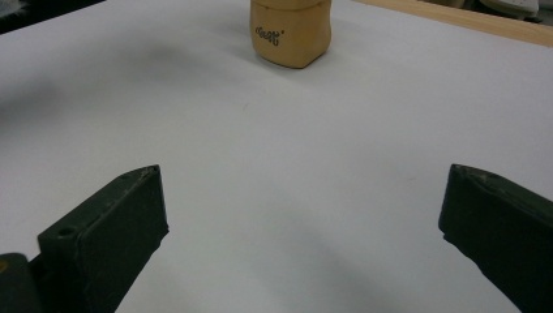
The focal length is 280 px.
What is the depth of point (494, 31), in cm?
32.8
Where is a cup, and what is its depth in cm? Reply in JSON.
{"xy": [291, 33], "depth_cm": 25.8}
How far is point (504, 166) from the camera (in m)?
0.181
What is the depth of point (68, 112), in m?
0.279
